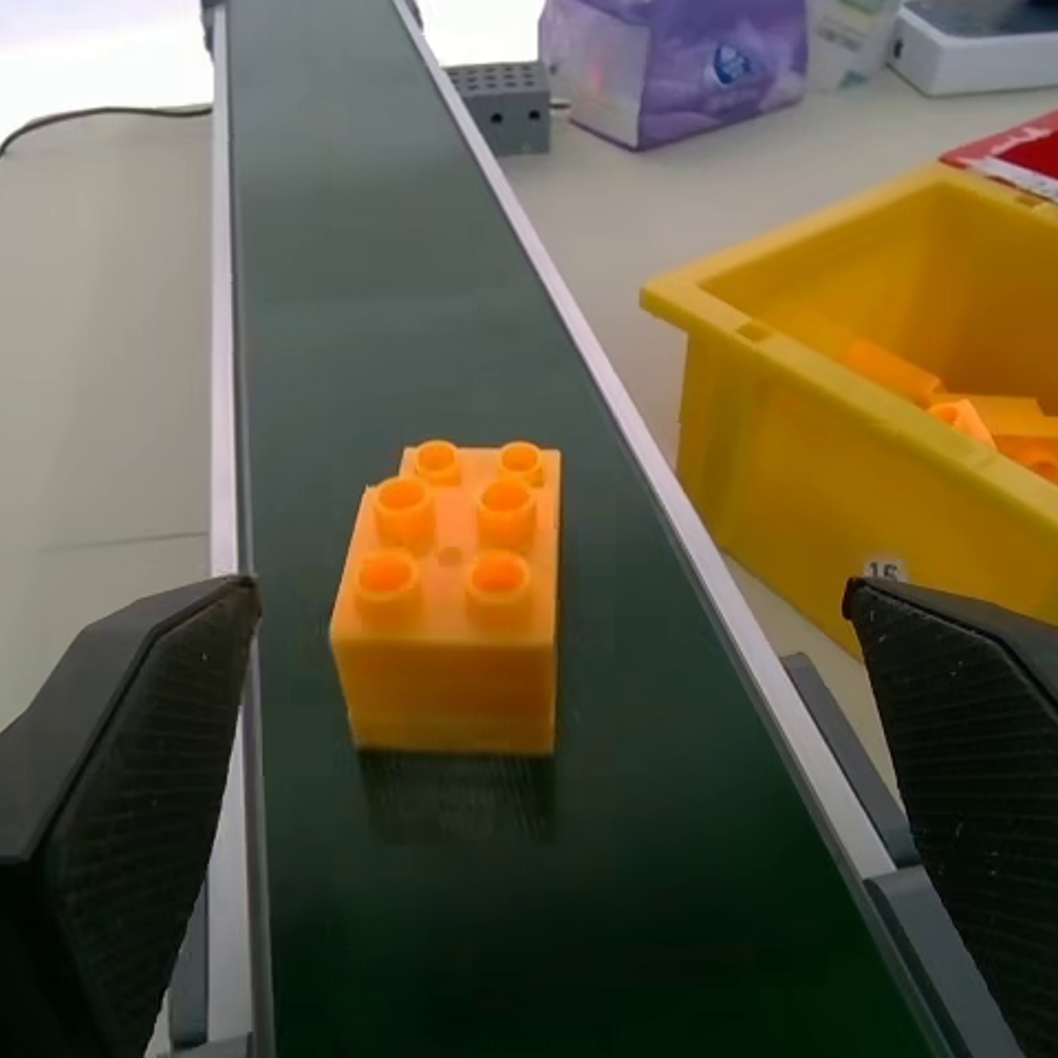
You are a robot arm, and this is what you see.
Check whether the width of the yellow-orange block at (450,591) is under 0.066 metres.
Yes.
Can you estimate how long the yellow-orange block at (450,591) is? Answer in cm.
Approximately 4.8 centimetres.
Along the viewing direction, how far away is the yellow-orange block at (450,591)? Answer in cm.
Approximately 12.2 centimetres.
